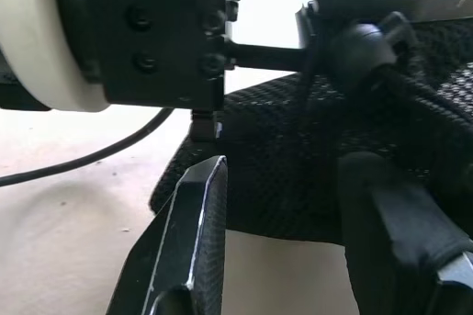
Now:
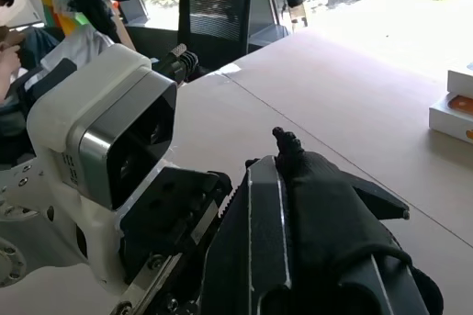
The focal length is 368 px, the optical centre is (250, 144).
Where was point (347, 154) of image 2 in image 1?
hidden
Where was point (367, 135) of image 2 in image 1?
hidden
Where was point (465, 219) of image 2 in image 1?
out of view
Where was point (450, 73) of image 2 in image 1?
out of view
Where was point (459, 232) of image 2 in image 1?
out of view
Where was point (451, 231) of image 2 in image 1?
out of view
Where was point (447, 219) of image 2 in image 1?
out of view
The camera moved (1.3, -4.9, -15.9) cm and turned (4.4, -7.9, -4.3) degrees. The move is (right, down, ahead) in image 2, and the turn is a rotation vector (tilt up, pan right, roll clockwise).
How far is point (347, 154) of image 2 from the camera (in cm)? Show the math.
Same point in image 1: hidden, so can't triangulate
Depth ≈ 39.4 cm
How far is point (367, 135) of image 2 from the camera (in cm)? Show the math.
Same point in image 1: hidden, so can't triangulate
Depth ≈ 41.0 cm
